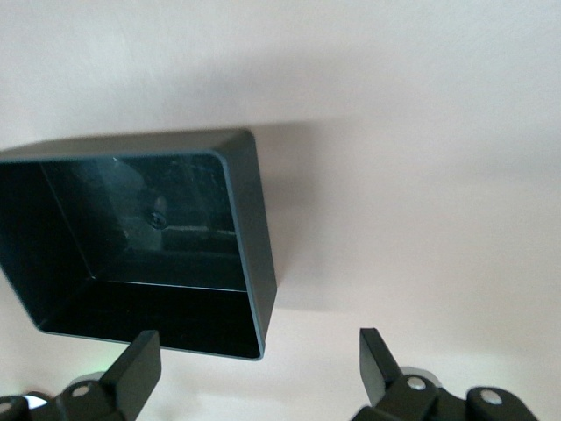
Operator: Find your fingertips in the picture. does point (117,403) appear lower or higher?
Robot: Lower.
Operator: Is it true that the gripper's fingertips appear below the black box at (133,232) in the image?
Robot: Yes.
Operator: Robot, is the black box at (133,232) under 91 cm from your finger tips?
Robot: Yes.
